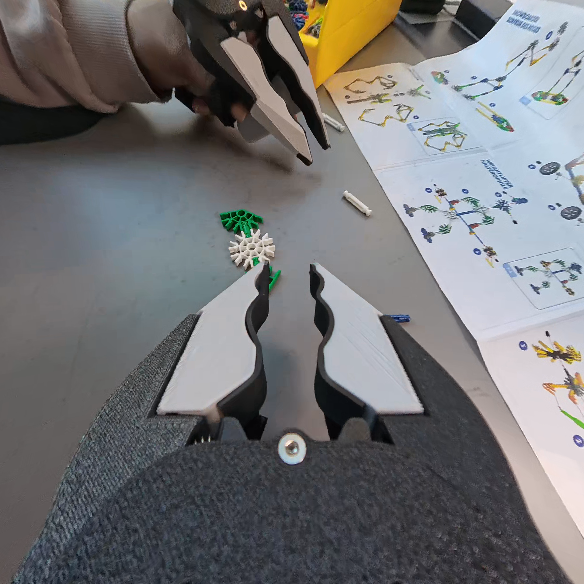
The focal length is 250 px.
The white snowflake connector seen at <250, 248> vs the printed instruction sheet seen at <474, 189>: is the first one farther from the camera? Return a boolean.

False

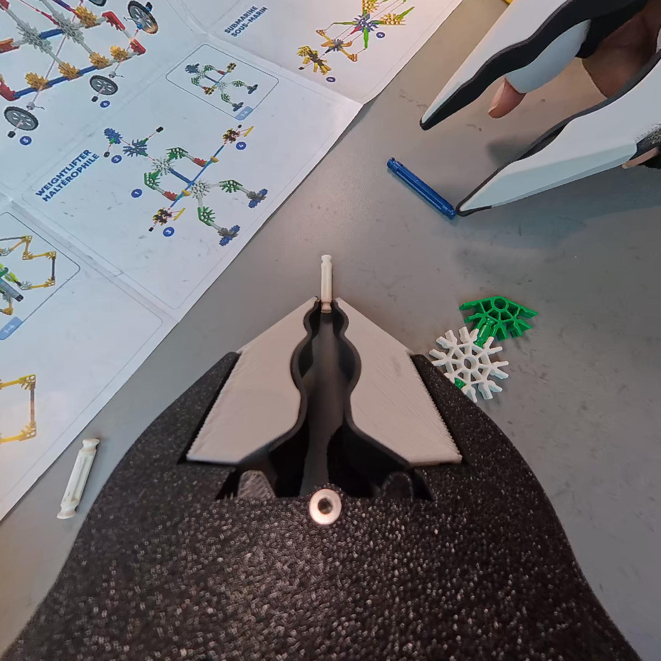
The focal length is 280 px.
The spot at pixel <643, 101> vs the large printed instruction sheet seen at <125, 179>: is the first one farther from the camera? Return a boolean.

False

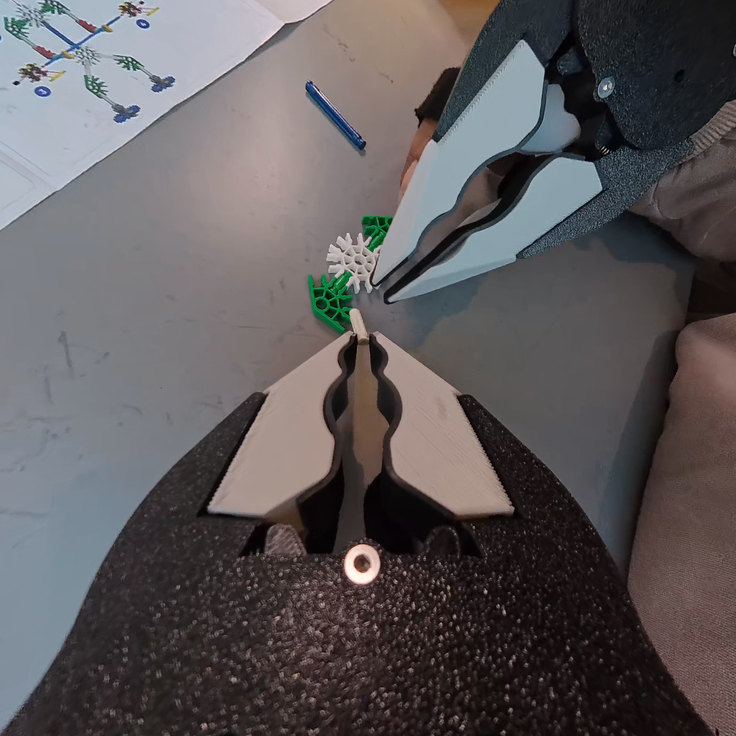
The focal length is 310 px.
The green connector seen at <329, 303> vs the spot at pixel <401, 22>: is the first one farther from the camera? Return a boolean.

False

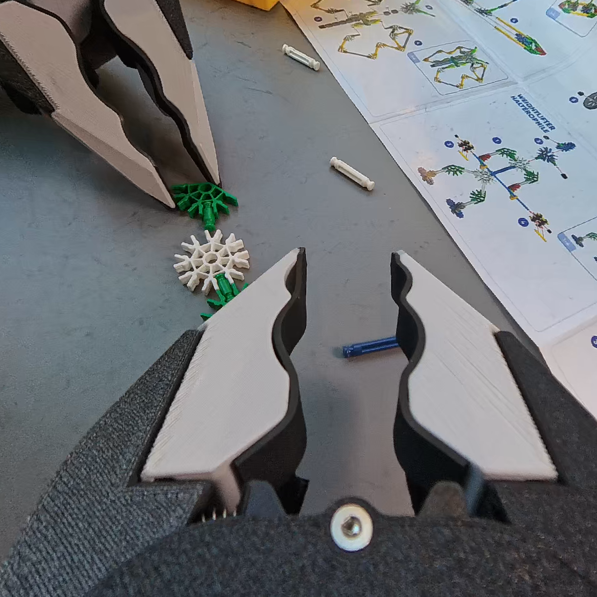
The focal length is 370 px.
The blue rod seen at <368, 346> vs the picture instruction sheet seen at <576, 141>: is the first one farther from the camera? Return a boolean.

False

